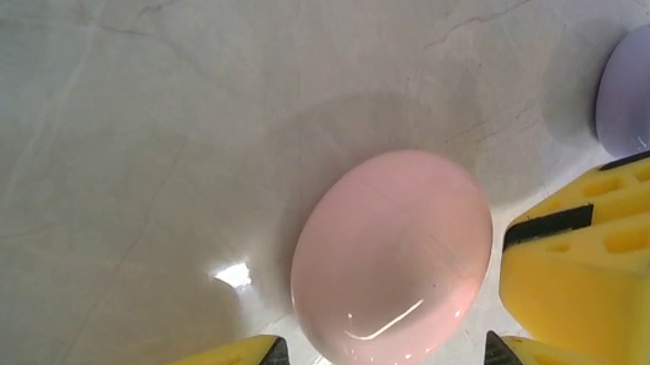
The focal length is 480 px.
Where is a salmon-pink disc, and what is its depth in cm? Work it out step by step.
Location: (395, 244)
Endpoints: (338, 364), (442, 157)
Size in the image = √((442 − 338)² + (364 − 157)²) = 232 px
Real size ≈ 4.8 cm
Distance from the camera = focal length × real size / size in the image = 480 × 4.8 / 232 = 9.9 cm
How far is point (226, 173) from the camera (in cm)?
8.4
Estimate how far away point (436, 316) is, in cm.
10.5
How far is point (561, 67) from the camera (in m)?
0.148
